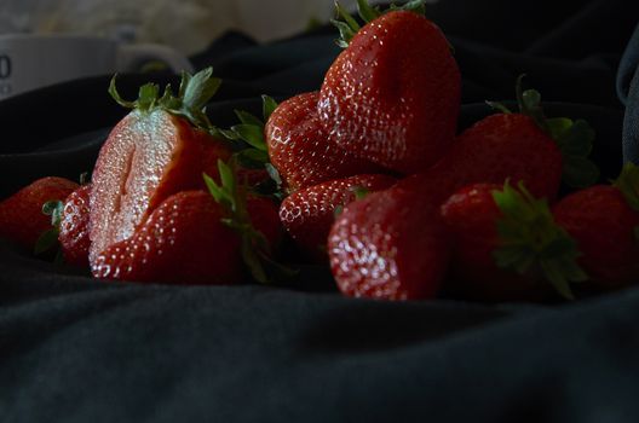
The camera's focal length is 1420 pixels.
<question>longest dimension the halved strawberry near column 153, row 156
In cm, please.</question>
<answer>5 cm</answer>
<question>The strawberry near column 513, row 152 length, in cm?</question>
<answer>5 cm</answer>
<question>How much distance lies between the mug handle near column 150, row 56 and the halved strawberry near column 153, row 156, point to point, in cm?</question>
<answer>35 cm</answer>
